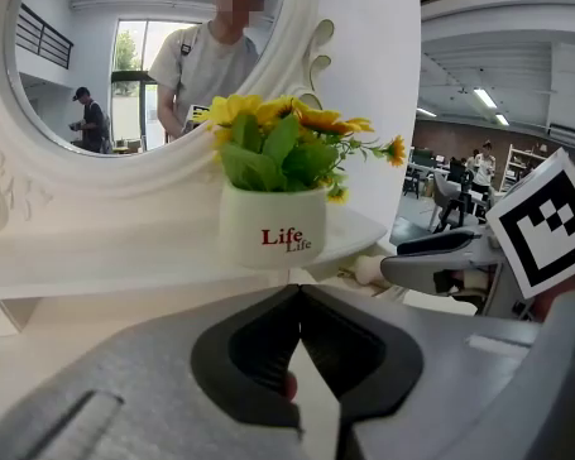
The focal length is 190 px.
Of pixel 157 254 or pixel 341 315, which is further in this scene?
pixel 157 254

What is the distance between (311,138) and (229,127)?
3.25 inches

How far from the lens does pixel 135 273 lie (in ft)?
0.550

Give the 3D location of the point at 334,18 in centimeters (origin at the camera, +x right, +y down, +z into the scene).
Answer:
(7.6, -34.5, 19.2)

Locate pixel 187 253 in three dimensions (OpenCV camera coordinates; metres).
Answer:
(-0.112, 0.029, 0.207)

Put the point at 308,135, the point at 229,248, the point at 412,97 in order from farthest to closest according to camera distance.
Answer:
1. the point at 412,97
2. the point at 229,248
3. the point at 308,135

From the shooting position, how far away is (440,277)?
13.9 centimetres

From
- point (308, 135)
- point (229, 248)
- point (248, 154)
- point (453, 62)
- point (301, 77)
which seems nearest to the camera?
point (248, 154)

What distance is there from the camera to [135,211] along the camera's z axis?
22.7 cm

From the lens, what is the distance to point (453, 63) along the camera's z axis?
1.715 m

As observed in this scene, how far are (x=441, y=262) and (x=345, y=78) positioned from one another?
322 mm

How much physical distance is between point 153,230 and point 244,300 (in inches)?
8.70

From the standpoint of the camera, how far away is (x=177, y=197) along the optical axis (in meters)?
0.243

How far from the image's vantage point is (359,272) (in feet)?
0.910

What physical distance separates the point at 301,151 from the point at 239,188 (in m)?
0.069

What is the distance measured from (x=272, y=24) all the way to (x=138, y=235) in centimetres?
35.4

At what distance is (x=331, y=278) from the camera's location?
0.292 meters

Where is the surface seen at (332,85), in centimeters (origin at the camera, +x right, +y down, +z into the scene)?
(7.6, -24.0, 25.6)

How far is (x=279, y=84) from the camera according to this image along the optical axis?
21.4cm

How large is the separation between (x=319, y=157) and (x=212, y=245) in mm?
157

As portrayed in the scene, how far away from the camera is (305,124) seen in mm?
154

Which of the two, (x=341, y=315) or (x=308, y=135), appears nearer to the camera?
(x=341, y=315)

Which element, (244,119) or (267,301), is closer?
(267,301)
